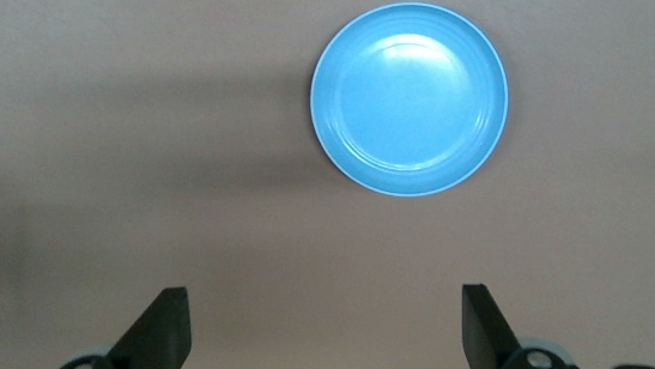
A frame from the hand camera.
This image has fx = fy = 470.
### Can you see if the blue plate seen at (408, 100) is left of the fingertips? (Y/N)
N.

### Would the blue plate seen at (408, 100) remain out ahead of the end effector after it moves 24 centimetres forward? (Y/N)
Y.

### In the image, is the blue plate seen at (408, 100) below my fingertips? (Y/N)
N.

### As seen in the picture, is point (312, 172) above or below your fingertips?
Above.

